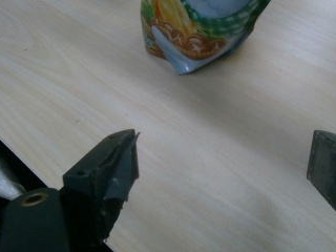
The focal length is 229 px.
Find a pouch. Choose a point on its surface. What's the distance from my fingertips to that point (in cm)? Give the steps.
Where the fingertips would meet: pixel (219, 139), depth ≈ 11.2 cm
Pouch: pixel (199, 32), depth ≈ 14.2 cm
Ahead = object depth - fingertip depth = 14.2 - 11.2 = 3.0 cm
Right of the fingertips ≈ -1.0 cm
Down from the fingertips ≈ -6.5 cm
Straight-line distance = √(ahead² + right² + down²) = √(3.0² + (-1.0)² + (-6.5)²) = 7.2 cm
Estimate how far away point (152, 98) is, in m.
0.168
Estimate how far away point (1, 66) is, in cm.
18.2
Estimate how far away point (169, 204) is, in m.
0.129
